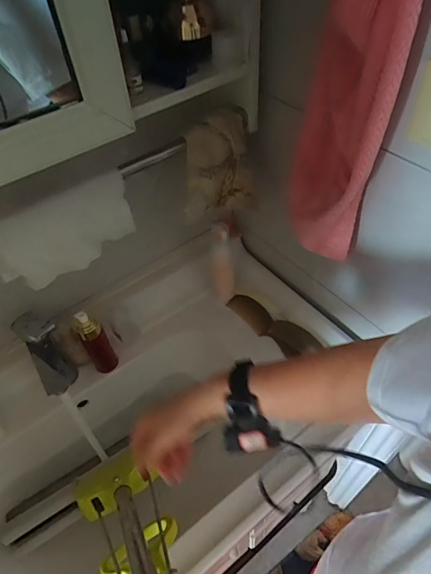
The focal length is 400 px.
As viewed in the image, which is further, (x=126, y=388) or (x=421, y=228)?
(x=126, y=388)

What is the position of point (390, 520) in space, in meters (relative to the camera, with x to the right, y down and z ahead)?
(0.098, 0.131, 0.224)

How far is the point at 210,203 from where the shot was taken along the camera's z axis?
26.19 inches

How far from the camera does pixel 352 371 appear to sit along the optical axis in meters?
0.414

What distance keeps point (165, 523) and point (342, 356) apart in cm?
32.4

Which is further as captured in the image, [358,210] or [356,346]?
[358,210]

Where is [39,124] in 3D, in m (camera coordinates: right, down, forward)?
(-0.188, -0.173, 0.426)

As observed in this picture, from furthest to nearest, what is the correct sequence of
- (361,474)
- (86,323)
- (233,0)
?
(361,474), (86,323), (233,0)

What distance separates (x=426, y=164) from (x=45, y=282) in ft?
1.664

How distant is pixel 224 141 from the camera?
59.2 centimetres

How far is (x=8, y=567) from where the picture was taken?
61.8 cm

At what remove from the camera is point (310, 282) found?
30.84 inches

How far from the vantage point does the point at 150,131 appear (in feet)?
1.884

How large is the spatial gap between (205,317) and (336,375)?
1.416 feet

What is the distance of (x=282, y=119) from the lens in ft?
2.136

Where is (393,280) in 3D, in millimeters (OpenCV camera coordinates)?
(269, -10, 603)

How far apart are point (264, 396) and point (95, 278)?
0.419 m

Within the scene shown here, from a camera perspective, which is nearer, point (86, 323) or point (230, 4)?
point (230, 4)

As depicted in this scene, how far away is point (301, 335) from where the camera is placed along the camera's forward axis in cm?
78.7

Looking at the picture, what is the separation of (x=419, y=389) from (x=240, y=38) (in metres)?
0.479

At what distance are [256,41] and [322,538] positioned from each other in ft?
4.392

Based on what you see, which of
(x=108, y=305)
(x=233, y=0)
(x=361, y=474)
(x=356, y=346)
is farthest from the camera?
(x=361, y=474)

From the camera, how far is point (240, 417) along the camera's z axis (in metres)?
0.460
